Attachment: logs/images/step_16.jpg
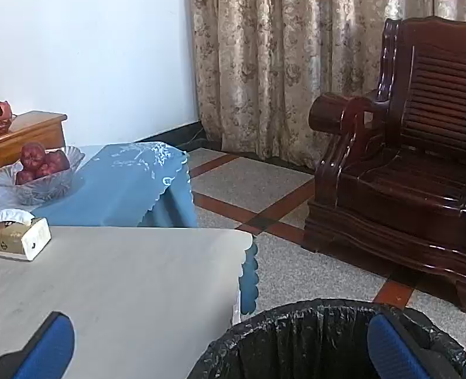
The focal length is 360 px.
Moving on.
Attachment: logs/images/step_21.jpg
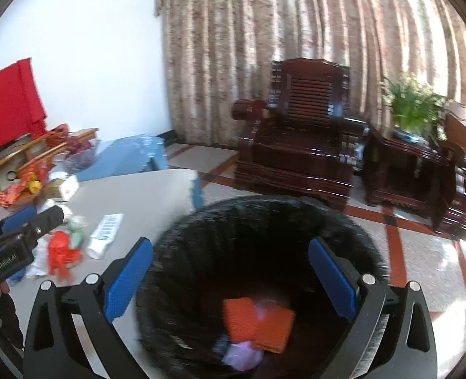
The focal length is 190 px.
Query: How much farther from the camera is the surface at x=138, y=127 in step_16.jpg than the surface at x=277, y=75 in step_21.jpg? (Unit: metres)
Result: 1.08
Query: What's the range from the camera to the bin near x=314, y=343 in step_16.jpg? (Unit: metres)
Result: 0.44
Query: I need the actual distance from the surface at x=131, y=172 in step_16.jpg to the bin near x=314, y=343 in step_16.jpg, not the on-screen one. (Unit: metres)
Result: 0.74
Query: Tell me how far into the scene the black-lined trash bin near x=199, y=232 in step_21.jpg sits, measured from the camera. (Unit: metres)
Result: 0.32
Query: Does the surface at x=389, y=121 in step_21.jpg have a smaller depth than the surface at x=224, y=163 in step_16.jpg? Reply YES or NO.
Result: YES
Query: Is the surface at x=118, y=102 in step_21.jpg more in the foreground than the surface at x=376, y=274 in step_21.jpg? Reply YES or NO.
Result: NO
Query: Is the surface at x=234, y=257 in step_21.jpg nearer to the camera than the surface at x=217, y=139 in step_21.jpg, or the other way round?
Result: surface at x=234, y=257 in step_21.jpg
